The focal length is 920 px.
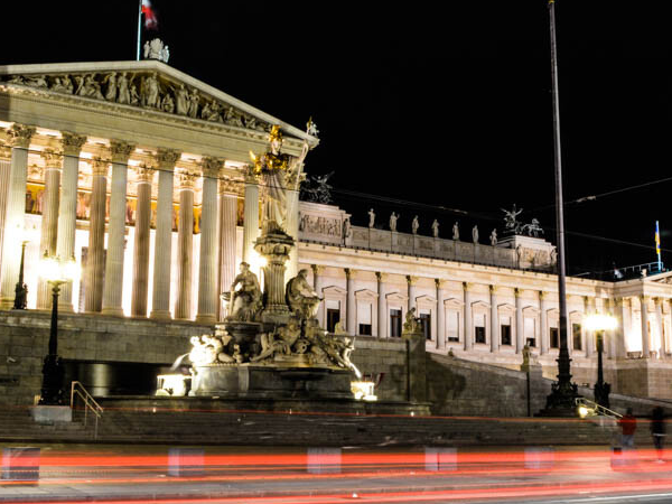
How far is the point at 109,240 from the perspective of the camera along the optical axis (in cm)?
5044

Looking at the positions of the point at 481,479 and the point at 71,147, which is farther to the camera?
the point at 71,147

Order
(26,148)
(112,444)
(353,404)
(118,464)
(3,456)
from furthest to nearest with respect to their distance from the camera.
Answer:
(26,148), (353,404), (112,444), (118,464), (3,456)

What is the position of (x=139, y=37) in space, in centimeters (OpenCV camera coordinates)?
(-1160, -1267, 5455)

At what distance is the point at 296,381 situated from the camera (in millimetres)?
30555

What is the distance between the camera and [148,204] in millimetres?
52873

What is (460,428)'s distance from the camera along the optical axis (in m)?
30.6

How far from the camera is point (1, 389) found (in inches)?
1618

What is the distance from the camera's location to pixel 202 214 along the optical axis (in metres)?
53.6

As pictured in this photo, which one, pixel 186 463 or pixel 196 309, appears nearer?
pixel 186 463

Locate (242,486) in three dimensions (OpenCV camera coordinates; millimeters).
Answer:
(-1590, 3992, 15613)

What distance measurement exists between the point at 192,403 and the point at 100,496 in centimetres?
1582

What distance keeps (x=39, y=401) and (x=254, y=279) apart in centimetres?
796

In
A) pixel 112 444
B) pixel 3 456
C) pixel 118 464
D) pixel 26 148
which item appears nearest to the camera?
pixel 3 456

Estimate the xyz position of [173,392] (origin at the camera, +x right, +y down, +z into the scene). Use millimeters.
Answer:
(-5904, 5097, 33368)

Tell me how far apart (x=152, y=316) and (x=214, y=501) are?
37.1 meters

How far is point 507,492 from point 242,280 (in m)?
16.9

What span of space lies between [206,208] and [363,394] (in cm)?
2094

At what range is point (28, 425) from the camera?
26872 mm

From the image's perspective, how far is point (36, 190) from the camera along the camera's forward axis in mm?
57067

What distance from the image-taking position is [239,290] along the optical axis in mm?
31426

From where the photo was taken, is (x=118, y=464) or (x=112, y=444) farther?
(x=112, y=444)

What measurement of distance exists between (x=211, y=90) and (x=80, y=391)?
2386 centimetres
